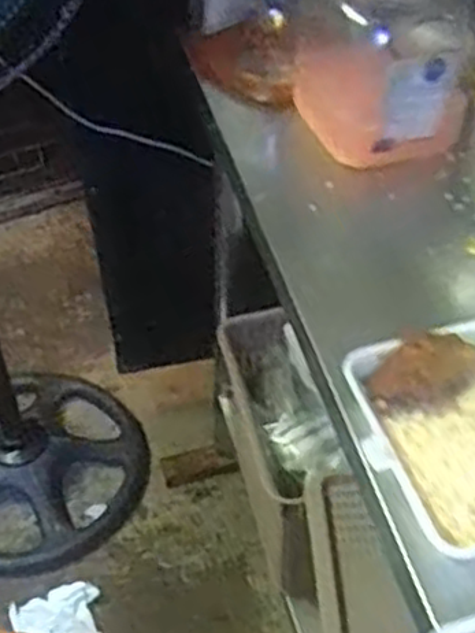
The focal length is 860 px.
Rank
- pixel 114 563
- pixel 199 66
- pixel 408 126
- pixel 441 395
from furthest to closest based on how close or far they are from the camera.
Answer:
pixel 114 563, pixel 199 66, pixel 408 126, pixel 441 395

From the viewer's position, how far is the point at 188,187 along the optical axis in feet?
4.788

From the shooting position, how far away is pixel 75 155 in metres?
1.864

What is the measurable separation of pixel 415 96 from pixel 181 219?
0.717 metres

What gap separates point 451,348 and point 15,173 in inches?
56.10

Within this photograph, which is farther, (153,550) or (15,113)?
(15,113)

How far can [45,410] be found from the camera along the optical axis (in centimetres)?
156.3

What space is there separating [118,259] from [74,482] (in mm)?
382

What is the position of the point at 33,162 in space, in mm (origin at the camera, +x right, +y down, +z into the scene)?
(-418, -316, 1854)

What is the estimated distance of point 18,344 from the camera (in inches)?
67.63

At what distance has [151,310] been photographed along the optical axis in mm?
1495

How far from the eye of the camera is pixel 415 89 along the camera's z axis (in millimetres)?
799

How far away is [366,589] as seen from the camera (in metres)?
0.859

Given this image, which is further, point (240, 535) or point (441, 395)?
point (240, 535)

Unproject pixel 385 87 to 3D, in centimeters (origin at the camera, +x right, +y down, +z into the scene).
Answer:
(13.5, -20.8, 79.0)

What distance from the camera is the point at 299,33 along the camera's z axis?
867mm

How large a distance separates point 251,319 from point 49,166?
2.955 feet

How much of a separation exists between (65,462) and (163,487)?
16.9cm

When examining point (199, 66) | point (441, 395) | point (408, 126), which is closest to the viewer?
point (441, 395)

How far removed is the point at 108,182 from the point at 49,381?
381 mm

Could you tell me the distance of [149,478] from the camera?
58.64 inches

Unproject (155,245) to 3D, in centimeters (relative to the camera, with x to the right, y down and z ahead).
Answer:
(-13.7, -11.8, 148.7)
